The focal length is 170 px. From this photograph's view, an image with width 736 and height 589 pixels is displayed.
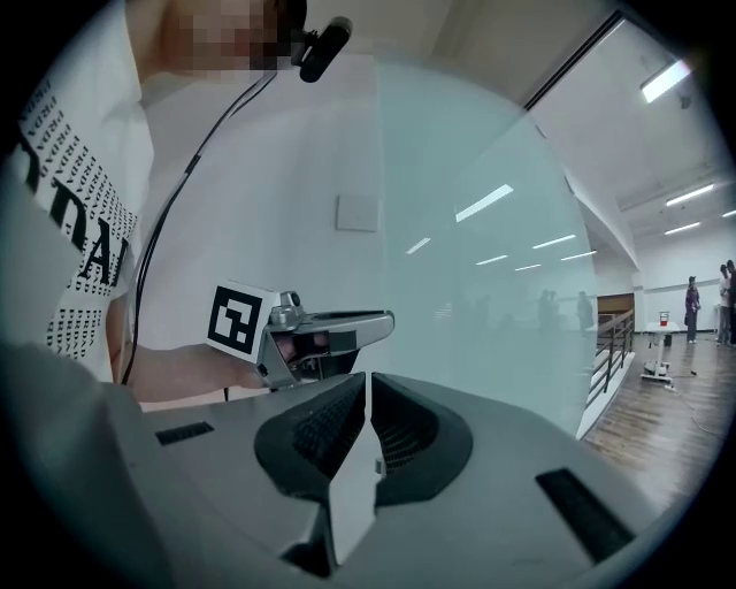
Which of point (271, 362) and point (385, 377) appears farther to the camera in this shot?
point (271, 362)

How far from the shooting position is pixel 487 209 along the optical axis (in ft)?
1.24

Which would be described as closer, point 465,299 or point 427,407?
point 427,407

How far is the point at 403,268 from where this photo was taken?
36.3 centimetres

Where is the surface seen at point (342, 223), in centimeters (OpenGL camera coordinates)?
(-5.5, 13.9, -33.7)

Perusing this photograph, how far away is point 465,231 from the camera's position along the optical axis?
37.4 cm

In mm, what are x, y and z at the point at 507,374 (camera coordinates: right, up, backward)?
(389, -231, -384)

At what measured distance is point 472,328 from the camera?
0.38 metres

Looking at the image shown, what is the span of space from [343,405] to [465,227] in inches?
17.28

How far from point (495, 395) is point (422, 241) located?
18.37 inches

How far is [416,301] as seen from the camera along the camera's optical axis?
36.7 centimetres

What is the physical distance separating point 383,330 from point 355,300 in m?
0.16

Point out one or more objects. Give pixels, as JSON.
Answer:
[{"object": "railing", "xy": [616, 335]}]

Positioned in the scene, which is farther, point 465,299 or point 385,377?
point 465,299

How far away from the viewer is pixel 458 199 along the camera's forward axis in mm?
372

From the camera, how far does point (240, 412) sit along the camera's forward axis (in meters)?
0.05

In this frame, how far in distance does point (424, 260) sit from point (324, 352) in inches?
11.50

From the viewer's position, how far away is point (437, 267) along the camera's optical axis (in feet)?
1.21
